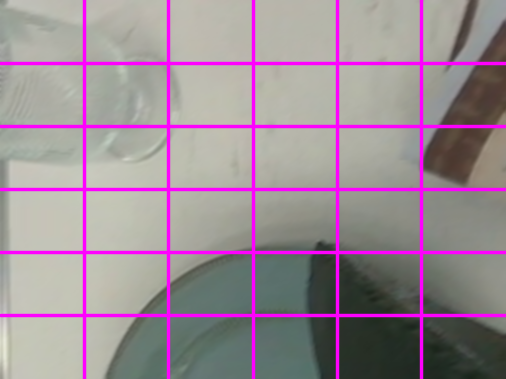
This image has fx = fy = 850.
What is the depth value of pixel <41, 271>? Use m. Somewhere near 0.494 m.
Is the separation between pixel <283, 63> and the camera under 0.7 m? Yes
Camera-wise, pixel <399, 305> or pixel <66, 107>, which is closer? Should be pixel <399, 305>.
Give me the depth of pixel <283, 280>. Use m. 0.392 m or so.
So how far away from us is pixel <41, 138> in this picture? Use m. Estimated at 0.365 m.
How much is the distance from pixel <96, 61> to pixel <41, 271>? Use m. Estimated: 0.164 m.
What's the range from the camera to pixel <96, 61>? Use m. 0.384 m, roughly.
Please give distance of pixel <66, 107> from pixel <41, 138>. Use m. Close to 0.018 m.
